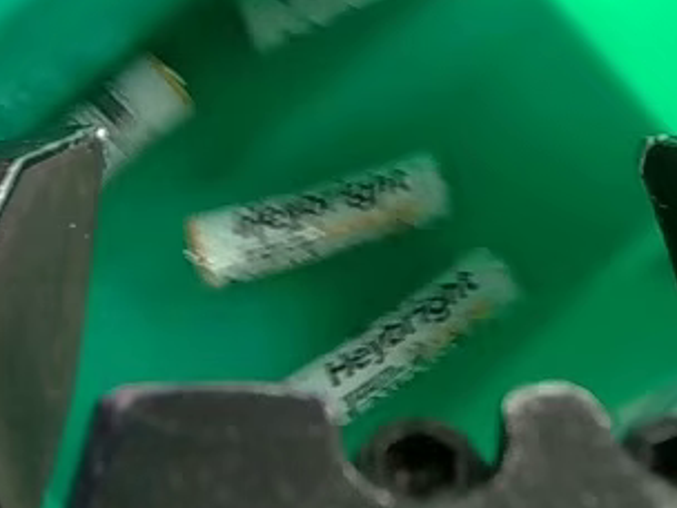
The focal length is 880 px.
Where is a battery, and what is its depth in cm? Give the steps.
Location: (272, 235)
Endpoints: (189, 257), (447, 186)
Apparent size = √((447 - 189)² + (257 - 186)²) = 268 px
Real size ≈ 5.1 cm
Depth = focal length × real size / apparent size = 880 × 5.1 / 268 = 16.7 cm
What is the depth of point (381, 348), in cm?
16.7
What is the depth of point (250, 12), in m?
0.165
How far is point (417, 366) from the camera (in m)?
0.167
